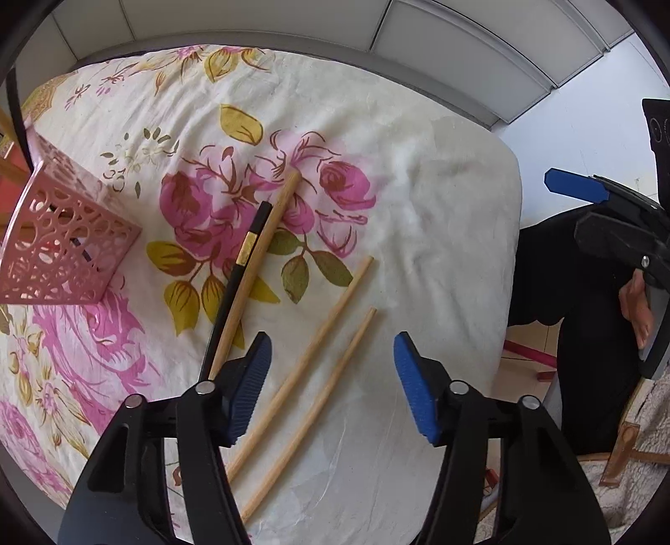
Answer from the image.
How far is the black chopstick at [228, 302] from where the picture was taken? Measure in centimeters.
14.0 cm.
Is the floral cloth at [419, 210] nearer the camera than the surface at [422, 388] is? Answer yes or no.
No.
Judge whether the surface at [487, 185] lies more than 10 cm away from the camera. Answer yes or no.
Yes.
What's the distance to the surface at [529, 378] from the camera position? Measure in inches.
22.2 in.
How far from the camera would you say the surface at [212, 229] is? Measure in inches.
5.7 in.
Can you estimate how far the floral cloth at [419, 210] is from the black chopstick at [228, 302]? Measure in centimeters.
13.7 cm.
